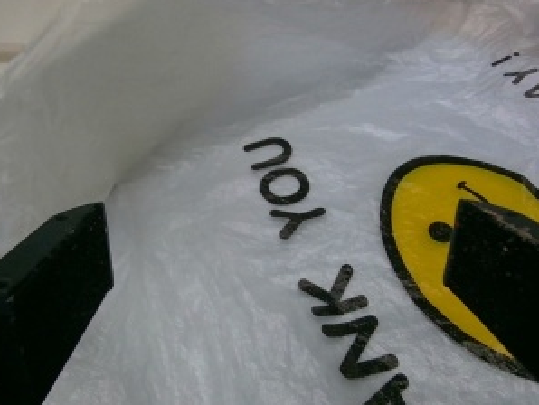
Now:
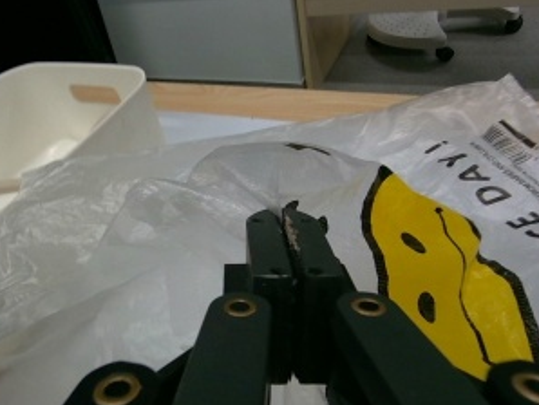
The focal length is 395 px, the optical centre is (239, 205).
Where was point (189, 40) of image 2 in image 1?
out of view
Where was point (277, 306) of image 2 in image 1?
on the gripper
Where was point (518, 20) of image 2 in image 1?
out of view
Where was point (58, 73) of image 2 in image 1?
out of view
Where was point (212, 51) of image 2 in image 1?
out of view
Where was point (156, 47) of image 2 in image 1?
out of view
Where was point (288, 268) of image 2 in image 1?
on the gripper
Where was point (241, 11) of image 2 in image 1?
out of view
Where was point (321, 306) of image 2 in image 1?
on the gripper
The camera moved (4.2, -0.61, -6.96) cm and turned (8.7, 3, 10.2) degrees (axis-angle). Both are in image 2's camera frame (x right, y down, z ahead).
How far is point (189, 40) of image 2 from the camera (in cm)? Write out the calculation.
Same point in image 1: out of view, so can't triangulate
Estimated depth ≈ 158.1 cm
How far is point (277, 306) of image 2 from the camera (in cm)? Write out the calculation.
Same point in image 1: it moves with the camera, so can't triangulate
Estimated depth ≈ 7.6 cm
